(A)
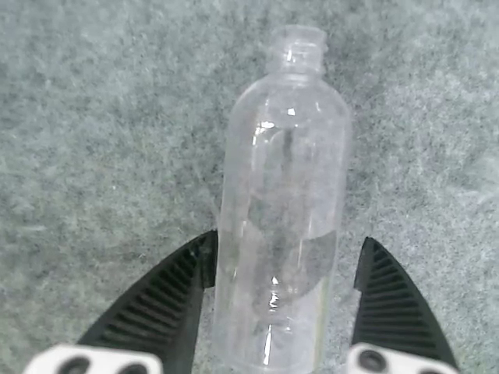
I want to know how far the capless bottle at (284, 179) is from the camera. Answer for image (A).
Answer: 127 millimetres
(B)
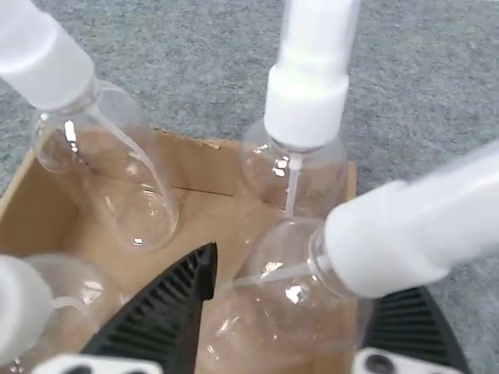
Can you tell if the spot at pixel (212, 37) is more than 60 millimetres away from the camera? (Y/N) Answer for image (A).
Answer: Y
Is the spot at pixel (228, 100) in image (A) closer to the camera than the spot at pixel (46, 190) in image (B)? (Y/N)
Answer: Y
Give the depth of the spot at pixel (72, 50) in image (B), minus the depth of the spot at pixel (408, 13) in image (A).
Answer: -45 millimetres
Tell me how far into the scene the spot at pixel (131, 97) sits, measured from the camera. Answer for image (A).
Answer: 131 millimetres
